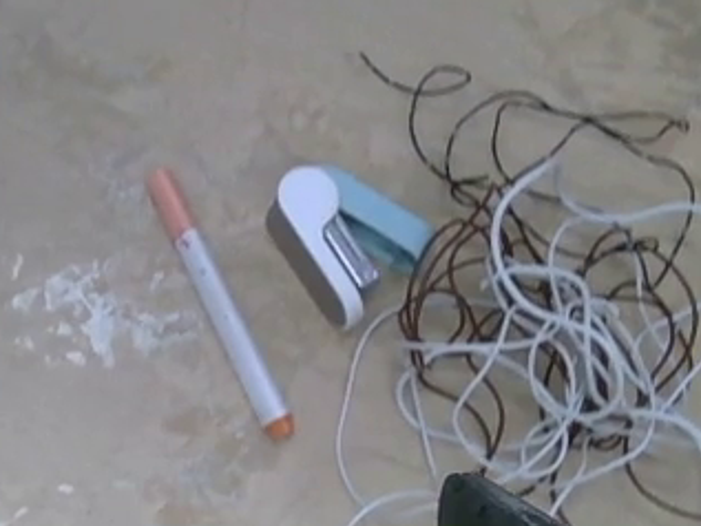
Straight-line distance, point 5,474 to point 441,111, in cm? 25.2
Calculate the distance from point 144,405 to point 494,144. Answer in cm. 19.8
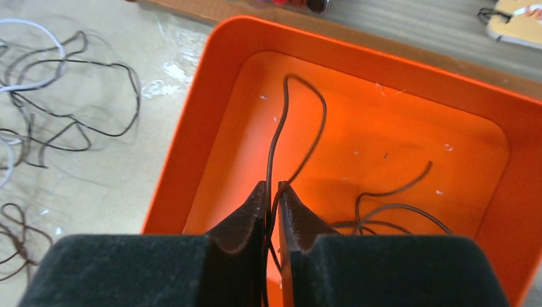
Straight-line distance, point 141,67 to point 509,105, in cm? 24.4
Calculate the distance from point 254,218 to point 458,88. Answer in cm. 12.1
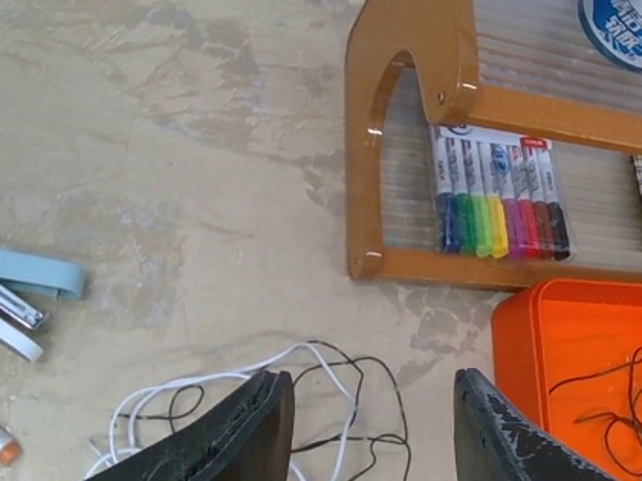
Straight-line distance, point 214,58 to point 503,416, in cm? 40.8
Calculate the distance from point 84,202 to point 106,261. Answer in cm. 3.9
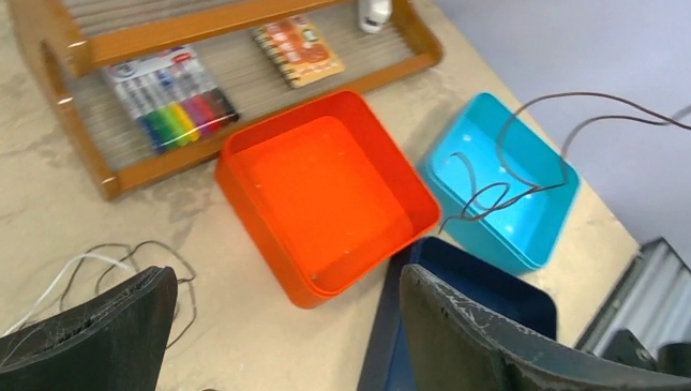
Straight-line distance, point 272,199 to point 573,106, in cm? 51.6
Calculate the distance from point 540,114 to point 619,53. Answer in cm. 14.5
